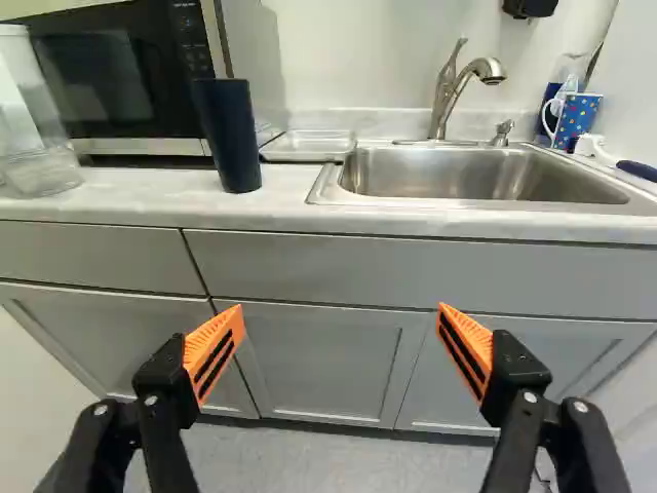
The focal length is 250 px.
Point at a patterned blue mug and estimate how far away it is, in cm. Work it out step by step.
Position in the image: (580, 107)
Endpoints: (567, 93), (580, 133)
Size in pixels = sqrt((580 - 567)^2 + (133 - 93)^2) = 42 px
Actual size: about 11.5 cm
Distance = focal length * actual size / size in pixels = 250 * 11.5 / 42 = 68.5 cm
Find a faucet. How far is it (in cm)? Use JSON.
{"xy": [487, 69], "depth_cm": 51.2}
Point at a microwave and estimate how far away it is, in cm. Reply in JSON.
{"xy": [121, 61], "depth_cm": 44.3}
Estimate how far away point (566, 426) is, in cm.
9.8
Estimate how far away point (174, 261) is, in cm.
45.8
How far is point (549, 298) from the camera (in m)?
0.443
